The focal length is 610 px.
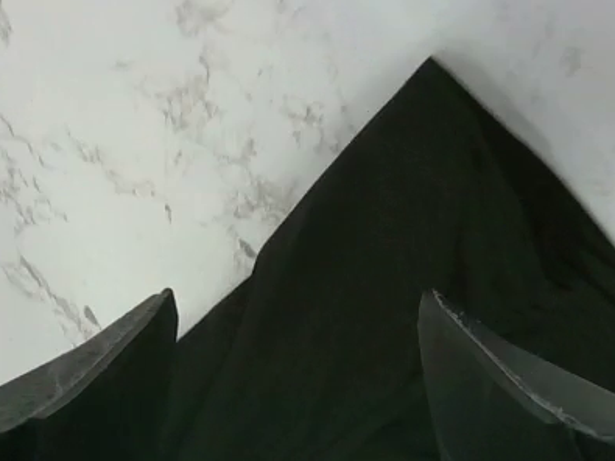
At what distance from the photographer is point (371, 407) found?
27.2 cm

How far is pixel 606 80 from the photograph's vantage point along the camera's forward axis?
218 mm

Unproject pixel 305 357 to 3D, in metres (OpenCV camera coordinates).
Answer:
(-0.001, 0.059, 0.285)

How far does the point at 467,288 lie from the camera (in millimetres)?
238

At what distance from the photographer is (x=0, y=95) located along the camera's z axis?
394 mm

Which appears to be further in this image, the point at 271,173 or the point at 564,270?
the point at 271,173

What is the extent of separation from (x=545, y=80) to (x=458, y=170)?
0.151ft

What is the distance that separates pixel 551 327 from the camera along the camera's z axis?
0.227 m

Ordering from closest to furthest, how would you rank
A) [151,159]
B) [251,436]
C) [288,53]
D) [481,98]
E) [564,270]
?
[564,270] < [481,98] < [288,53] < [251,436] < [151,159]

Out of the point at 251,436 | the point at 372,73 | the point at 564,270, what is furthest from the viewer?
the point at 251,436

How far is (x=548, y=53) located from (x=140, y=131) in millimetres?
212

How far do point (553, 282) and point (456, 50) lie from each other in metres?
0.098

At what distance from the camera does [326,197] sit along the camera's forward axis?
0.271 m

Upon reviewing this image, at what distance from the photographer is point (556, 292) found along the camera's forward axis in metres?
0.221

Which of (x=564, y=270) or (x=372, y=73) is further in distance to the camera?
(x=372, y=73)

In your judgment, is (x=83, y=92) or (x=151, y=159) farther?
(x=83, y=92)

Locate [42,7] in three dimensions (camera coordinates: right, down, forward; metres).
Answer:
(-0.161, -0.136, 0.366)

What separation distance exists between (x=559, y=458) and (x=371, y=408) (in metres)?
0.210

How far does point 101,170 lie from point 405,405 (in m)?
0.216

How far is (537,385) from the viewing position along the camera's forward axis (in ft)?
0.291

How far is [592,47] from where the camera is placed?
0.219 m

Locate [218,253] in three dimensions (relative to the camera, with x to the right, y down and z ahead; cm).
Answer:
(-4.6, 1.2, 31.5)

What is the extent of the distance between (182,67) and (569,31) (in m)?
0.186
